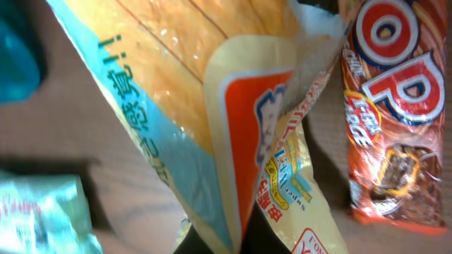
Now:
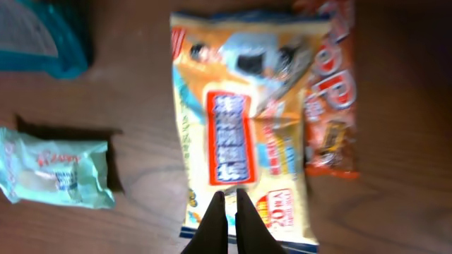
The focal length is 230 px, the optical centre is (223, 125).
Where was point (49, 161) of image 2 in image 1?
[9, 210]
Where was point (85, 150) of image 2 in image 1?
[47, 194]
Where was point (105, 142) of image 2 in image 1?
[75, 179]
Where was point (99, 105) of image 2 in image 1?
[66, 129]
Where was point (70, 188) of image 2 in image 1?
[38, 241]
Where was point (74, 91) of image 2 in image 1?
[33, 112]
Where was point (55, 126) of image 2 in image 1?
[22, 157]
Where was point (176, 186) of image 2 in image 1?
[177, 229]
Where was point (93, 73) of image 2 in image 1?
[50, 87]
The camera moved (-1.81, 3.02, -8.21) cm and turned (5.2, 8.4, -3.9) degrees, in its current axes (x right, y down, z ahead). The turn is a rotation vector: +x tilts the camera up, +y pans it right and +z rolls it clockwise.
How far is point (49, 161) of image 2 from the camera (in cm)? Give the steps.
Same point in image 1: (9, 210)
Lens distortion: small
Corrected for the turn = (9, 210) rotated by (-5.2, -8.4, 3.9) degrees = (-84, 233)
Disparity in x = -84 − 49 = -133 px
Pixels from centre = -84 − 223 = -307 px
Depth = (focal length × move right − pixels from centre × move ahead) ÷ disparity = (230 × (-1.81) − (-307) × (-8.21)) ÷ (-133) = (-416.3 − 2520.47) ÷ (-133) = -2936.77 ÷ (-133) = 22.1 cm
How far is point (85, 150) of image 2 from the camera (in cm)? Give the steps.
Same point in image 1: (47, 194)
Lens distortion: small
Corrected for the turn = (47, 194) rotated by (-5.2, -8.4, 3.9) degrees = (-27, 214)
Disparity in x = -27 − 85 = -112 px
Pixels from centre = -27 − 223 = -250 px
Depth = (focal length × move right − pixels from centre × move ahead) ÷ disparity = (230 × (-1.81) − (-250) × (-8.21)) ÷ (-112) = (-416.3 − 2052.5) ÷ (-112) = -2468.8 ÷ (-112) = 22.0 cm
